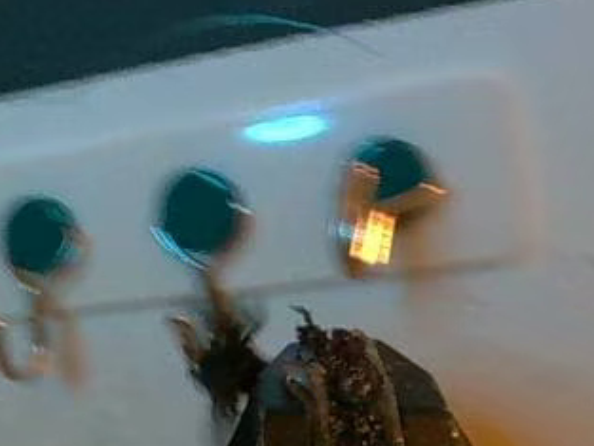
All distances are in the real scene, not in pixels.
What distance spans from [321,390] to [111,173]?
0.085m

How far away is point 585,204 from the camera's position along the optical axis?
13.0 cm

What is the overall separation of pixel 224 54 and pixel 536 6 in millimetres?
58

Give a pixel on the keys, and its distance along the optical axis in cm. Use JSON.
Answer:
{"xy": [222, 361], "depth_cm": 14.5}

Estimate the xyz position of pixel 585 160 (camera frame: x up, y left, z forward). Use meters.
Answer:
(0.010, -0.048, 0.131)

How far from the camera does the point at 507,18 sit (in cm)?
13.7

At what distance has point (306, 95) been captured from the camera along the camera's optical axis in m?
0.144

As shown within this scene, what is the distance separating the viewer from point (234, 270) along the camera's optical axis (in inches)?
5.72

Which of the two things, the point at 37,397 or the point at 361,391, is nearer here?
the point at 361,391

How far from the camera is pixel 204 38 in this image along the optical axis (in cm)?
15.4

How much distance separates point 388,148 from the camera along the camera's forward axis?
0.453ft

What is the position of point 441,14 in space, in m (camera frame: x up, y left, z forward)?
(0.037, -0.026, 0.140)

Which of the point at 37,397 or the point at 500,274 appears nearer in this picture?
the point at 500,274

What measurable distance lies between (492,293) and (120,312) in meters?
0.073

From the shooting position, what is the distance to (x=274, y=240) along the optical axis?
0.468 feet

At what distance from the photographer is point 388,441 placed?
0.265ft

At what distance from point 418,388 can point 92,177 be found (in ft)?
0.305

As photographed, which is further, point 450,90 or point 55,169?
point 55,169
